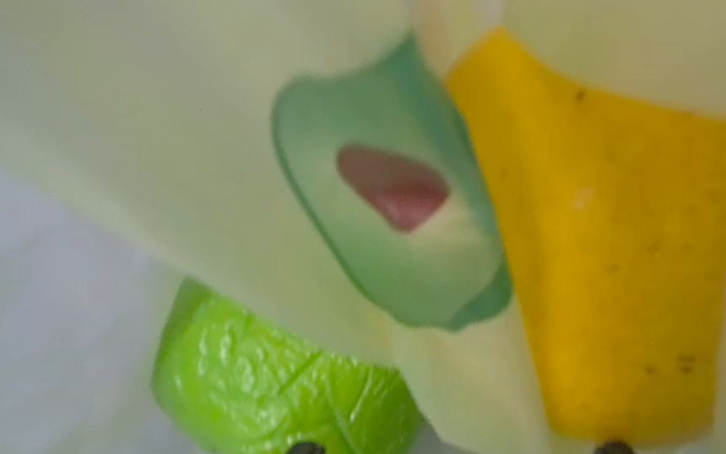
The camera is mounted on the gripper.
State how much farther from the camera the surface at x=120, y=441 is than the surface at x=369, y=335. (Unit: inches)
3.2 inches
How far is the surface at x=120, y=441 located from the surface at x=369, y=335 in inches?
4.8 inches
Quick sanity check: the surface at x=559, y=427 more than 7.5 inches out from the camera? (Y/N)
N
